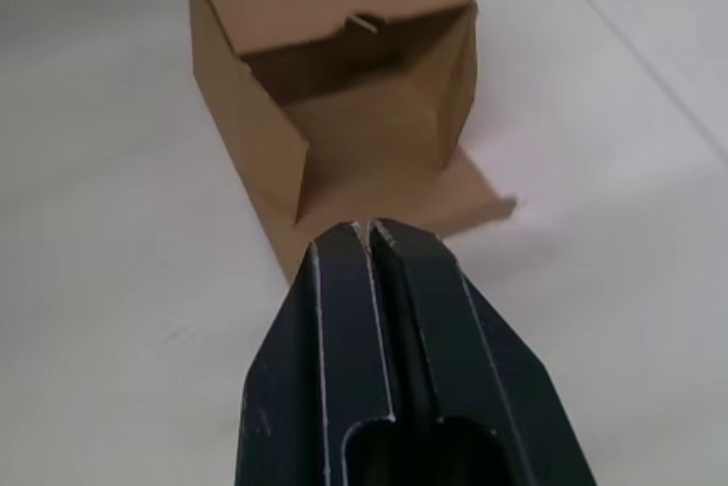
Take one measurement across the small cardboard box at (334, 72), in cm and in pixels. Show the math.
Physical size ≈ 11.8 cm
Edges: (208, 103), (475, 39)
Size in the image = sqrt((475 - 208)^2 + (103 - 39)^2) = 275 px
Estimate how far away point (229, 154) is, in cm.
29.5
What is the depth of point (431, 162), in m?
0.282
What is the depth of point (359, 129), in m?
0.286
